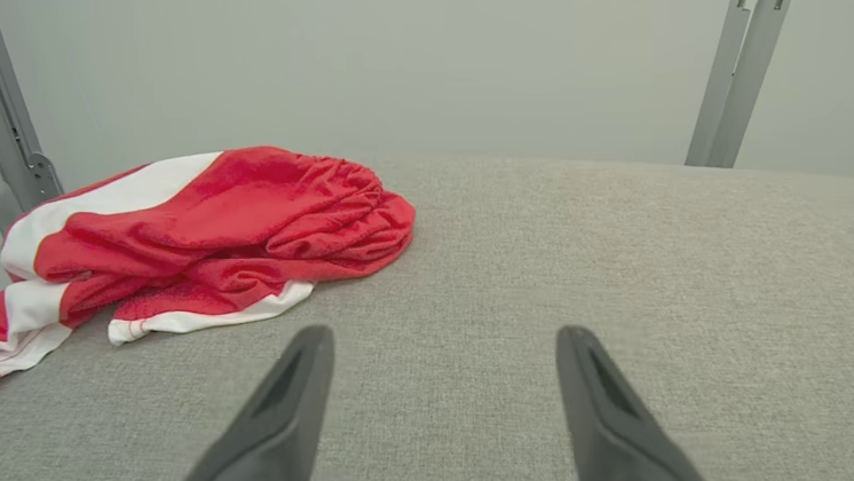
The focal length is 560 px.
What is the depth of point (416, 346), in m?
0.285
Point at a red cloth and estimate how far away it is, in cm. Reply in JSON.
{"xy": [200, 241], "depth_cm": 30.1}
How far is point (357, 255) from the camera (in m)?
0.326
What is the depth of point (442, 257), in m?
0.349
